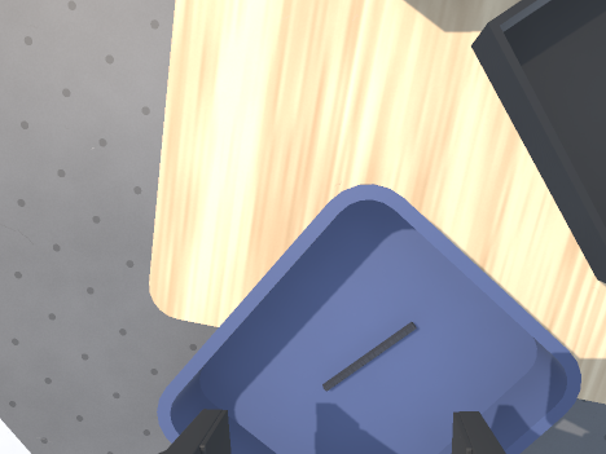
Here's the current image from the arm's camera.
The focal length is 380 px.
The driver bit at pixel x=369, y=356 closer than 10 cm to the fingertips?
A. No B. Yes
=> B.
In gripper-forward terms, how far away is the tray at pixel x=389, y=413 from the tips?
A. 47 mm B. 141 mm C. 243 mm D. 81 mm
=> A.
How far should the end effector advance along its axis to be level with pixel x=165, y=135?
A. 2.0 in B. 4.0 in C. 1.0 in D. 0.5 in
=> A.
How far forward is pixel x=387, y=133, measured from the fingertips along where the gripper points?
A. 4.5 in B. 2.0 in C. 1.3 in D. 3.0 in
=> B.
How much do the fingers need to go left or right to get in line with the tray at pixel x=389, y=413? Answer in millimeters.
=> Right 18 mm.
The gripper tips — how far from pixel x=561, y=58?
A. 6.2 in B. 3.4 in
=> A.
